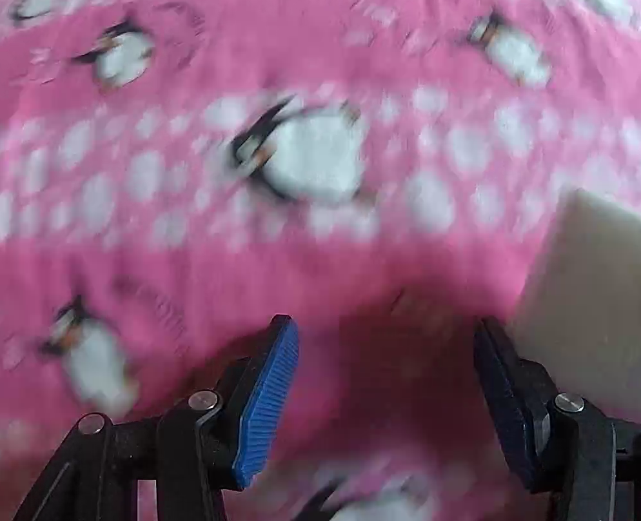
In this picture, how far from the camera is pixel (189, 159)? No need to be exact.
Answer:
Approximately 15 cm
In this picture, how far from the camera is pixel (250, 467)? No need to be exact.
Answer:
Approximately 8 cm
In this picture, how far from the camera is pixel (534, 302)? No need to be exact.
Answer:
Approximately 10 cm
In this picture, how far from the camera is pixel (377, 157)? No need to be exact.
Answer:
Approximately 15 cm
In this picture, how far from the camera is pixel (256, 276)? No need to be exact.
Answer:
Approximately 14 cm
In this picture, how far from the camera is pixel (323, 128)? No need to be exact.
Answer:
Approximately 15 cm
